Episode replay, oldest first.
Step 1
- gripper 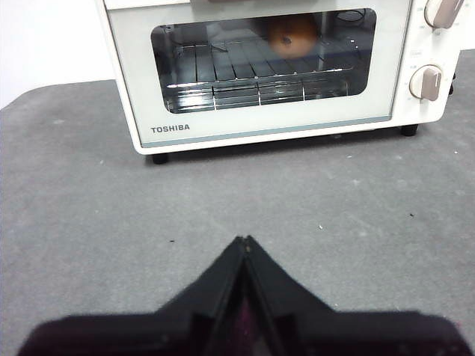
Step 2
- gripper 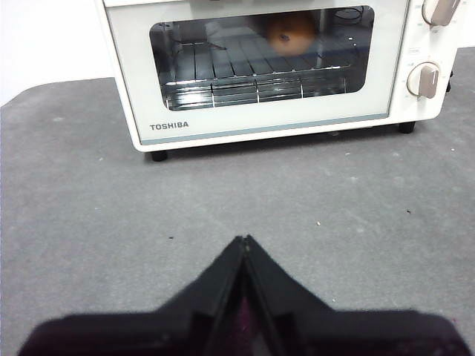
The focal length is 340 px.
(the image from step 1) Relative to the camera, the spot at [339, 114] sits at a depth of 39 centimetres.
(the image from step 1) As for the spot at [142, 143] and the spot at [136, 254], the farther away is the spot at [142, 143].
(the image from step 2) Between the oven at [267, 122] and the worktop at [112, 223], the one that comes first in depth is the worktop.
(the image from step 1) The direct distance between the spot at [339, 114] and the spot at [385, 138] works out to 8 centimetres.
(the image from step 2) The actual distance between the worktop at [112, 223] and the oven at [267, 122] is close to 20 centimetres.
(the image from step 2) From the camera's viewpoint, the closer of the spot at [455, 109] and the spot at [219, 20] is the spot at [219, 20].
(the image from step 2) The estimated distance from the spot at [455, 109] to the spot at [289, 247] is 37 centimetres.
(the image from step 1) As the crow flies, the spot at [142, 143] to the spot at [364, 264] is 26 centimetres.
